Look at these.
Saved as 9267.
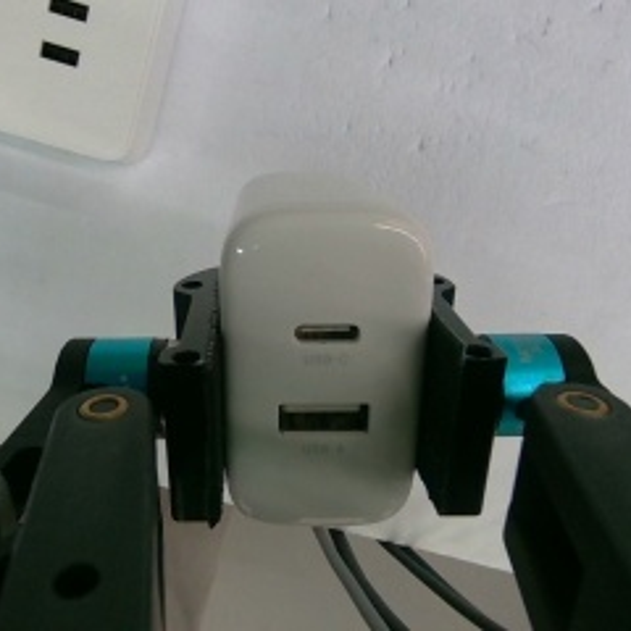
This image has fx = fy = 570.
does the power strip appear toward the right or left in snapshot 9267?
Left.
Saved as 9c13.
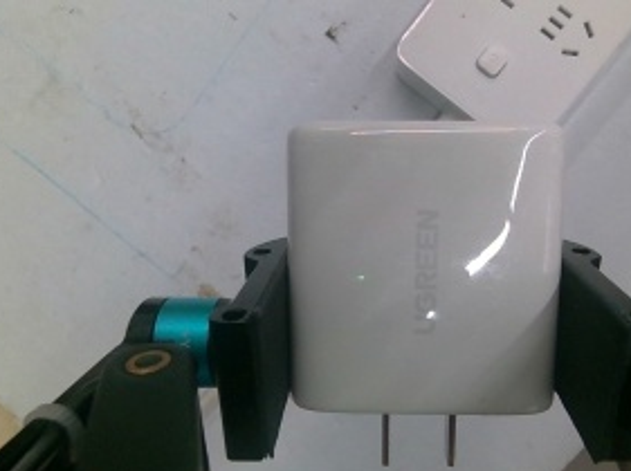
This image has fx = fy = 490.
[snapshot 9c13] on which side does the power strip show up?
Right.
